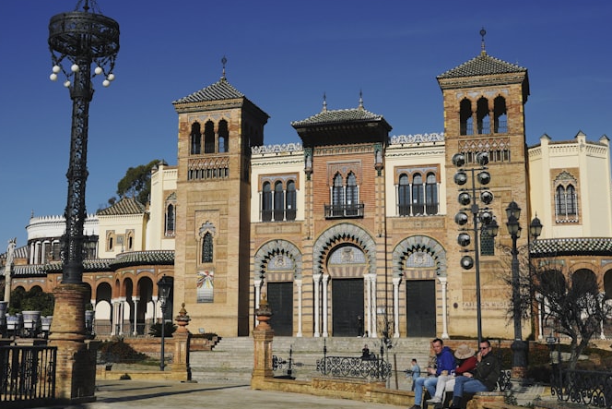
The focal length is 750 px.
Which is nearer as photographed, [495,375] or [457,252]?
[495,375]

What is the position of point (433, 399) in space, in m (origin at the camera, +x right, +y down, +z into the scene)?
(2.60, 3.96, 15.07)

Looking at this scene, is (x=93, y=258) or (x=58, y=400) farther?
(x=93, y=258)

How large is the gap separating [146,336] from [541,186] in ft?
73.7

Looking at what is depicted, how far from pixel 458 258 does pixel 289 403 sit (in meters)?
22.0

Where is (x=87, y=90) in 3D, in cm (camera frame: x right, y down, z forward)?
(-516, -271, 1811)

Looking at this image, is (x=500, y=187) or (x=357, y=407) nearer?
(x=357, y=407)

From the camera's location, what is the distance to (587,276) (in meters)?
34.0

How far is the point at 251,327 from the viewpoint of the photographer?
138 ft

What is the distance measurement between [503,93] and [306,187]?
11.8 meters

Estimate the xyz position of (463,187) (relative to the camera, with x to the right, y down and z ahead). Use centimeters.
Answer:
(817, -86, 3836)

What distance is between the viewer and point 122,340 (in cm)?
3780

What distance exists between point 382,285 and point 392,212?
12.8 feet

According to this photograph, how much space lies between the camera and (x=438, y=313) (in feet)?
124

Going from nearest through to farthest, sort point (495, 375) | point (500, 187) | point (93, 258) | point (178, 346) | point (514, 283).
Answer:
point (495, 375)
point (514, 283)
point (178, 346)
point (500, 187)
point (93, 258)

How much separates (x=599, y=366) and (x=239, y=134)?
22803 mm

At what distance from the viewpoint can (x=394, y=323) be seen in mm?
38731

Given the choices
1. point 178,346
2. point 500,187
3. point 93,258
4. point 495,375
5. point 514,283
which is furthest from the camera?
point 93,258

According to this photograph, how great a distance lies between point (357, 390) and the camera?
1861 centimetres

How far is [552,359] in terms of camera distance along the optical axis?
29.0m

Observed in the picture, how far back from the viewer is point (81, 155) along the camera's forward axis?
704 inches

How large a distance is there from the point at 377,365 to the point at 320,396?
3.44 m

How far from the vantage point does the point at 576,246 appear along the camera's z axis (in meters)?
36.9
